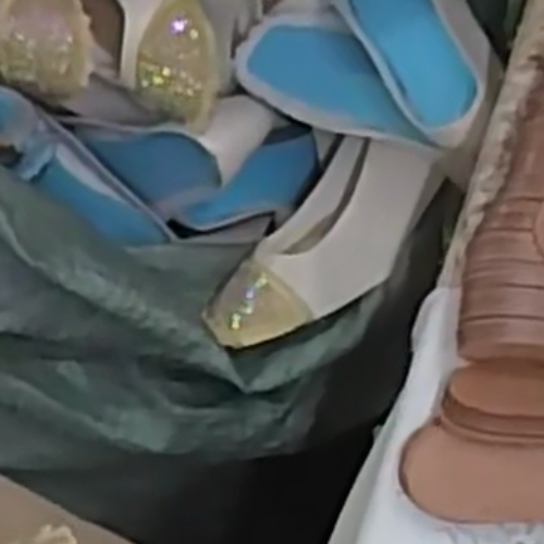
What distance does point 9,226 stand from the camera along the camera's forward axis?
808 mm

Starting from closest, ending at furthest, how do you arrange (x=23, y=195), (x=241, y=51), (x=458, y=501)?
(x=458, y=501)
(x=23, y=195)
(x=241, y=51)

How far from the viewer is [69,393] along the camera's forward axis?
0.986 metres

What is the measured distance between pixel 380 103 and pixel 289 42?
10.1 cm

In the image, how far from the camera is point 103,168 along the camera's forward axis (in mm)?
990

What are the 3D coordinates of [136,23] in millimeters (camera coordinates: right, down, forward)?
(-96, -177, 884)

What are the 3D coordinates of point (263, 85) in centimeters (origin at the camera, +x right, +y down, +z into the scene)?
(-0.5, -13.9, 92.1)

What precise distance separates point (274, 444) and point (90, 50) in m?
0.340

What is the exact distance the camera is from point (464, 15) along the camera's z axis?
2.953 ft

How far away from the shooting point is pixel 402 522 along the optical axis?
607mm

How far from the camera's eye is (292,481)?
1062 millimetres

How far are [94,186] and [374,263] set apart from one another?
24.7 cm

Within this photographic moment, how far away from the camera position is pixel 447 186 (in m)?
0.892

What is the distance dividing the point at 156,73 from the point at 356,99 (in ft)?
0.493

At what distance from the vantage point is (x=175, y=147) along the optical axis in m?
0.970

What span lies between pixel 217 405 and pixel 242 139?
21.2 cm

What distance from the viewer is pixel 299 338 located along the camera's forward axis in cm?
87.3

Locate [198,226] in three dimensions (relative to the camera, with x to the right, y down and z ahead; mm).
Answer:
(-62, -38, 1027)

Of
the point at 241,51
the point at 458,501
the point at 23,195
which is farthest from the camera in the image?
the point at 241,51

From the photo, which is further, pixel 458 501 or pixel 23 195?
pixel 23 195

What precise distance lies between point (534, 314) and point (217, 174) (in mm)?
372

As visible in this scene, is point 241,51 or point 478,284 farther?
point 241,51
